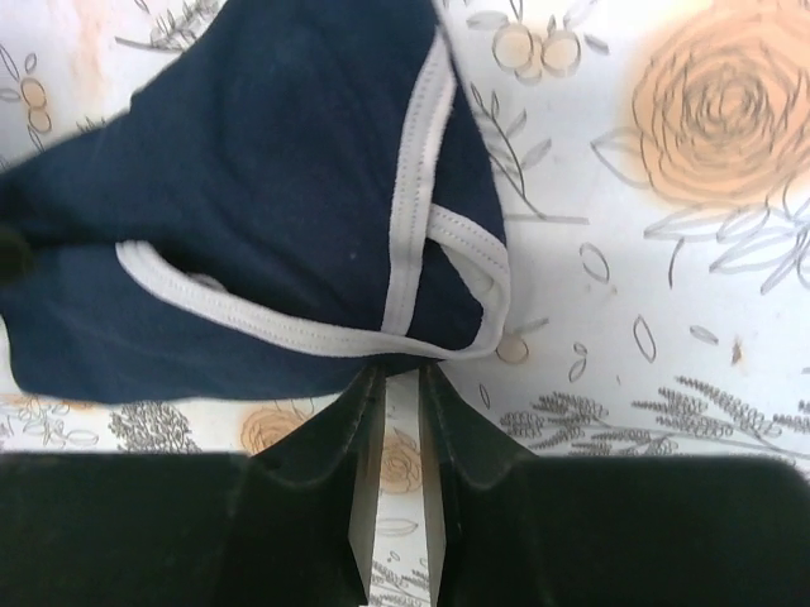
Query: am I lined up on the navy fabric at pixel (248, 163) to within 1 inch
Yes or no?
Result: no
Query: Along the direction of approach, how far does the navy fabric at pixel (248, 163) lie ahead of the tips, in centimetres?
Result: 3.4
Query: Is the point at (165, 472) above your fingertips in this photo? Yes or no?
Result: no
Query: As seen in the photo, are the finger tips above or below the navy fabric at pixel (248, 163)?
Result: below
